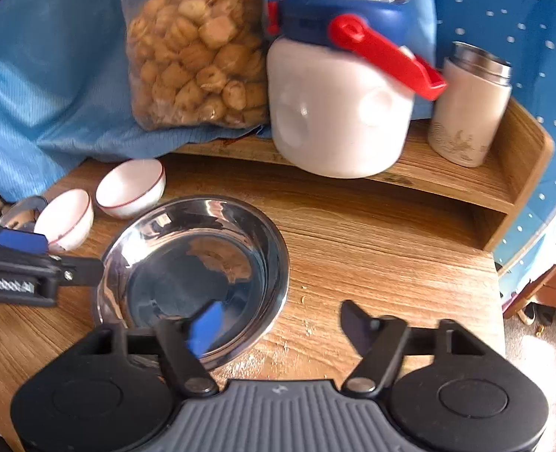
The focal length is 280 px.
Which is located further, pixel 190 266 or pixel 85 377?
pixel 190 266

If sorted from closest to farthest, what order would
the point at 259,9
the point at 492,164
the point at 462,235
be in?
the point at 259,9
the point at 492,164
the point at 462,235

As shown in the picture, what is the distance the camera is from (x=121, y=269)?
21.4 centimetres

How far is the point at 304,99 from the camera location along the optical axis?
164 mm

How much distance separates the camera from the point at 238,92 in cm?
22.0

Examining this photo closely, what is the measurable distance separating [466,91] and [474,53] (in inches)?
1.45

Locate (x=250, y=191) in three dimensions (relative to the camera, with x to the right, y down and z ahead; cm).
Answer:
(-3.1, -3.8, 30.0)

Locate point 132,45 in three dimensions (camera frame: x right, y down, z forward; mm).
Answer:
(-143, -179, 199)

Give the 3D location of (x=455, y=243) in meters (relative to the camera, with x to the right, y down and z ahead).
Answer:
(0.181, 0.016, 0.239)

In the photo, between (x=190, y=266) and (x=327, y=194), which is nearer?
(x=190, y=266)

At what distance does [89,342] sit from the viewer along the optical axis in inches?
2.55

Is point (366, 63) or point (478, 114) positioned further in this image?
point (478, 114)

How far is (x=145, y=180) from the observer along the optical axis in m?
0.28

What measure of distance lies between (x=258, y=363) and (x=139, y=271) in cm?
13.1

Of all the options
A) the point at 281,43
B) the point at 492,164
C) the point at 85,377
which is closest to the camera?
the point at 85,377

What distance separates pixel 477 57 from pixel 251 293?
269mm

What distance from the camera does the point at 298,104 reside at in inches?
6.69

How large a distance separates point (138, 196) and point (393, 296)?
0.28m

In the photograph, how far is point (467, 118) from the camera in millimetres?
182

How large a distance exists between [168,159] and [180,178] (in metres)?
0.06

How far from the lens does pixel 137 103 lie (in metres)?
0.25

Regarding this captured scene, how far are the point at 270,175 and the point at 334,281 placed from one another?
15.2 centimetres

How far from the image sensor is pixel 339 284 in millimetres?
219
